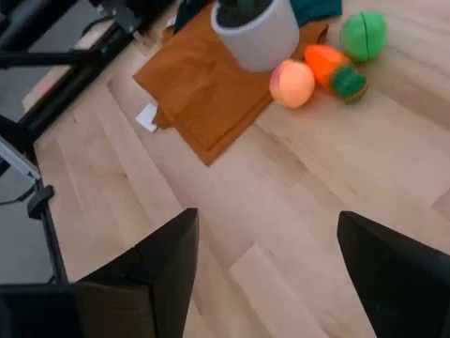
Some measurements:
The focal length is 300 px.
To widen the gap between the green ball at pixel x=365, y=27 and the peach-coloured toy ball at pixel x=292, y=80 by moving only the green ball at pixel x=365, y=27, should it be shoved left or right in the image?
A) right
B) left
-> A) right
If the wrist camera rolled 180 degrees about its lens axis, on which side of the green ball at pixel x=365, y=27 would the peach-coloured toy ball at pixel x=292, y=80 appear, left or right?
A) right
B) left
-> A) right
